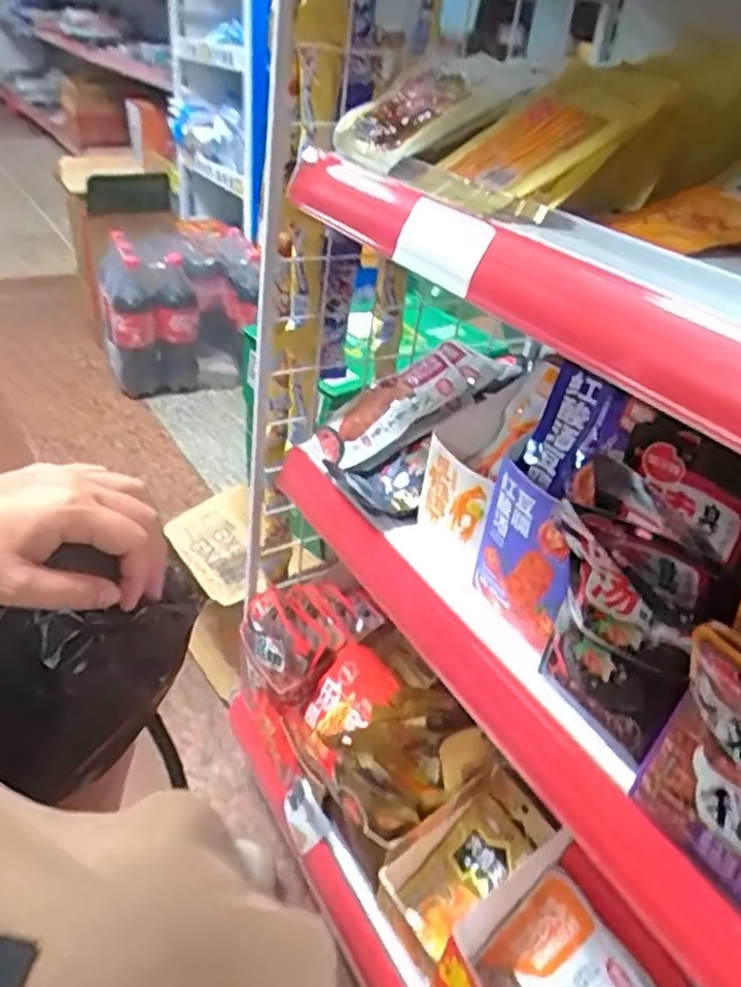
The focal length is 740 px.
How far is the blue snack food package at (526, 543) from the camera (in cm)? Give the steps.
Opposite edges: (506, 458), (540, 653)
True span ≈ 12.9 cm
Span in the image = √((540 − 506)² + (653 − 458)²) = 198 px
Distance = focal length × true span ÷ span in the image = 740 × 12.9 ÷ 198 = 48.2 cm
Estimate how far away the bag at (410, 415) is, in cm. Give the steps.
Opposite edges: (317, 463), (486, 355)
True span ≈ 18.4 cm
Span in the image = √((486 − 317)² + (463 − 355)²) = 201 px
Distance = focal length × true span ÷ span in the image = 740 × 18.4 ÷ 201 = 67.7 cm
